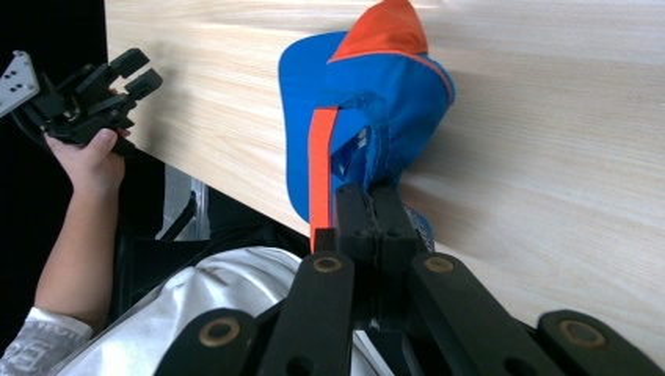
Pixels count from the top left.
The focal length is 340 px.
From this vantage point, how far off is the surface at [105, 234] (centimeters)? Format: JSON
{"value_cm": 47.7}

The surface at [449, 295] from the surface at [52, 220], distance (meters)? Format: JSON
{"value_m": 1.510}

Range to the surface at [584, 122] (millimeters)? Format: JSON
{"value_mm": 196}

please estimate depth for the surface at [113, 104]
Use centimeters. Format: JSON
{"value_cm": 38.2}

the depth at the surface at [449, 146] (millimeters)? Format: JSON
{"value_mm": 245}

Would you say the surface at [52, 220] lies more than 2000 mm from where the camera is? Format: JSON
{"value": false}

